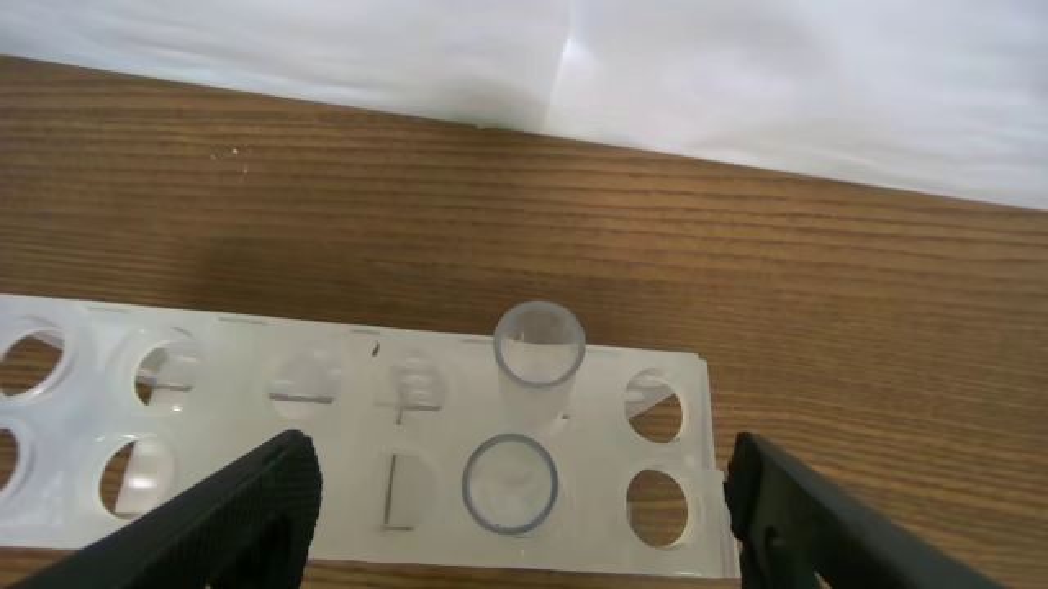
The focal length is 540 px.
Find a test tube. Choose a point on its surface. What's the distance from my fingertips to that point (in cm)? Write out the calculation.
Where the fingertips would meet: at (523, 464), depth ≈ 9.9 cm
Test tube: at (541, 336), depth ≈ 14.3 cm
Forward = object depth - fingertip depth = 14.3 - 9.9 = 4.4 cm
Right of the fingertips ≈ 0.5 cm
Down from the fingertips ≈ -2.1 cm
Distance = √(forward² + right² + down²) = √(4.4² + 0.5² + (-2.1)²) = 4.9 cm
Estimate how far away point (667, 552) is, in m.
0.131
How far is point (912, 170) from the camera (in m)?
0.280
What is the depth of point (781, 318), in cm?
25.5
